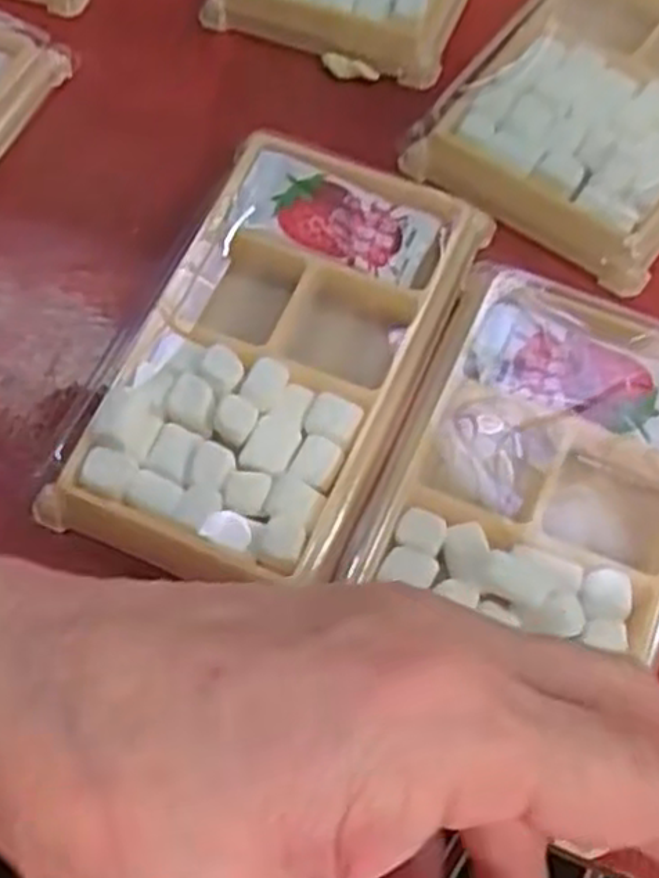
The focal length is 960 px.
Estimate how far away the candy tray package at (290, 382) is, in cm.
26.5
